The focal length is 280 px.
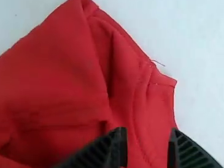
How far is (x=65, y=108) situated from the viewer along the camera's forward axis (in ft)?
0.549

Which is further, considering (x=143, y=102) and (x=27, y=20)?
(x=27, y=20)

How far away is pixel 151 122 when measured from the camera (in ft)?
0.542

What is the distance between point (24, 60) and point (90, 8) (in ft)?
0.171

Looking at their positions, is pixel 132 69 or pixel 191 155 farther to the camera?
pixel 132 69

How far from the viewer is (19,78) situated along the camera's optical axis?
6.93 inches

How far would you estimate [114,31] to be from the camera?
169 mm

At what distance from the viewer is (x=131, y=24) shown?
181 millimetres

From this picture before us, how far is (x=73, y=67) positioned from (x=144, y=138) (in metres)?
0.060

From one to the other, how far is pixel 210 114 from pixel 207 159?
7.0 centimetres

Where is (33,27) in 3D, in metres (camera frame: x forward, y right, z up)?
(0.192, -0.051, 0.037)

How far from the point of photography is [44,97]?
170mm

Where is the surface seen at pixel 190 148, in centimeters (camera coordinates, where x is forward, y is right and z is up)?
(11.0, 3.2, -2.7)

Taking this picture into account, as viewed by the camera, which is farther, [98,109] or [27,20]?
[27,20]

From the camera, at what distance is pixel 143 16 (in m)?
0.180

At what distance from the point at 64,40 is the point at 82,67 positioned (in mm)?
20

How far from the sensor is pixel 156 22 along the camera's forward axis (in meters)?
0.178
